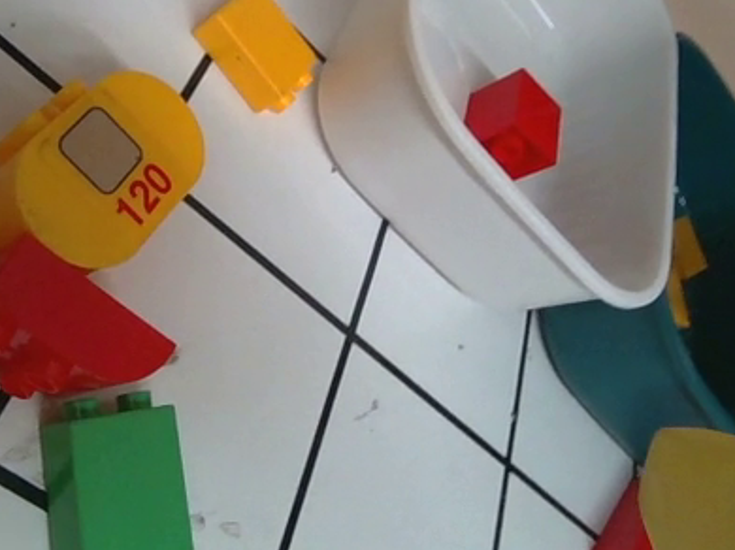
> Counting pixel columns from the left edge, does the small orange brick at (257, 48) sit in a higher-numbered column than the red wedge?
Yes.
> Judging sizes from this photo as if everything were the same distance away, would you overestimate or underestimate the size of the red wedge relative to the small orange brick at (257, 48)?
Overestimate.
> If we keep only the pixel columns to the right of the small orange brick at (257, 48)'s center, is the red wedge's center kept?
No.
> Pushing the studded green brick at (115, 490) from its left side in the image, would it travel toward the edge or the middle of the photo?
The middle.
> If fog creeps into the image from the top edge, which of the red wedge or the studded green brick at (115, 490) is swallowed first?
The red wedge.
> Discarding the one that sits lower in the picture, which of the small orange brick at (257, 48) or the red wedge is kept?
The small orange brick.
